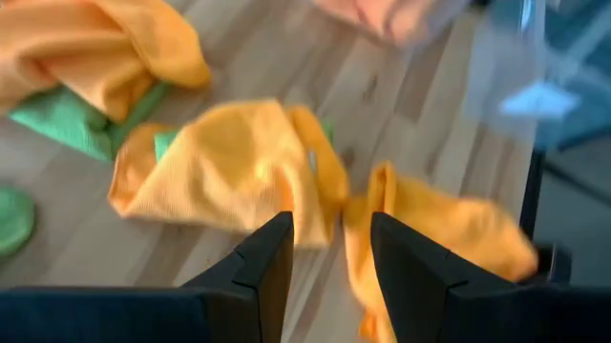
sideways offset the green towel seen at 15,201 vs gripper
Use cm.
Seen from the wrist camera, the green towel seen at 15,201 is offset from the fingertips by 29.3 centimetres left.

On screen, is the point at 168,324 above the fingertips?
No.

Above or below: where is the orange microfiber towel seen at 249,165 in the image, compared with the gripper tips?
The orange microfiber towel seen at 249,165 appears above the gripper tips in the image.

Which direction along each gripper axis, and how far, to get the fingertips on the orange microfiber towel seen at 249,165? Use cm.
The fingertips will meet the orange microfiber towel seen at 249,165 after a gripper-frame move of 7.0 centimetres left, 4.3 centimetres down and 20.2 centimetres forward.

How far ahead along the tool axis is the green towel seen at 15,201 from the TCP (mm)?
Looking down the gripper's axis, the fingertips are behind the green towel seen at 15,201 by 171 millimetres.

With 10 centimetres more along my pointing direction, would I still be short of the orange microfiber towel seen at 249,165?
yes

